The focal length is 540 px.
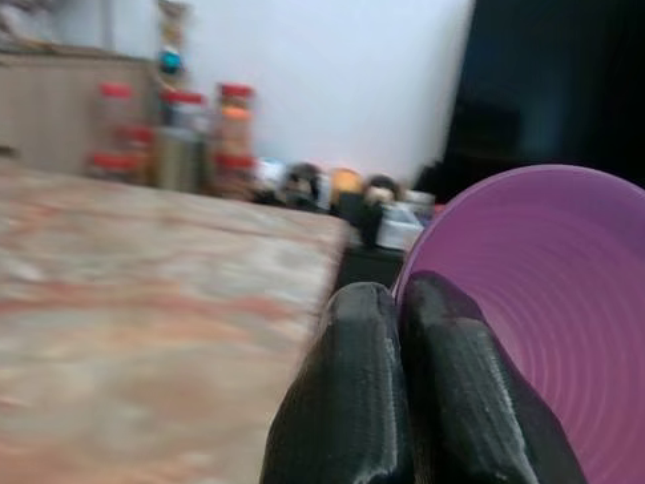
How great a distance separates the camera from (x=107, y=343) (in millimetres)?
443

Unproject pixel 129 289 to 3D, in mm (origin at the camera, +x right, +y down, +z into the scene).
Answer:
(-192, 48, 544)

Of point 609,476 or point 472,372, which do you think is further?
point 609,476

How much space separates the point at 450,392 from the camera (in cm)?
6.2

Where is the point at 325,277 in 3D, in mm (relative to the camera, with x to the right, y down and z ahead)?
(3, 44, 647)

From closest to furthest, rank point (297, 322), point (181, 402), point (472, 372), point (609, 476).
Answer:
point (472, 372), point (609, 476), point (181, 402), point (297, 322)

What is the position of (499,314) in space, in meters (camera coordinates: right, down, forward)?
(0.050, 0.021, 0.148)

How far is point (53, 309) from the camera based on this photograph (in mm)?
488

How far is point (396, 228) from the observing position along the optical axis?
1.239 meters

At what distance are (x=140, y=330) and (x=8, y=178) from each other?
58.0cm

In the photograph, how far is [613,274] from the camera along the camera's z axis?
128 mm

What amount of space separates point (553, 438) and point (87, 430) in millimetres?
349

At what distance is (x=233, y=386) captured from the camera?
1.341 ft

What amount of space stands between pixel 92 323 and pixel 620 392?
44.0 cm

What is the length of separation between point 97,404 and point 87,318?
0.429ft

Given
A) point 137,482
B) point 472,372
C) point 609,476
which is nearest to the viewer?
point 472,372

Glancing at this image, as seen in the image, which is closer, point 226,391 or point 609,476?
point 609,476

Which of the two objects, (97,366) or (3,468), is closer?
(3,468)

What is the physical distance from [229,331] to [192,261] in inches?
7.03

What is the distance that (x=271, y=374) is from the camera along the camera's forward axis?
42.9 centimetres

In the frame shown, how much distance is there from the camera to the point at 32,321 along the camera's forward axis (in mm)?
464

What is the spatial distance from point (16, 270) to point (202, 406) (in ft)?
0.957

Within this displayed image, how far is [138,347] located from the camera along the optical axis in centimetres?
44.5
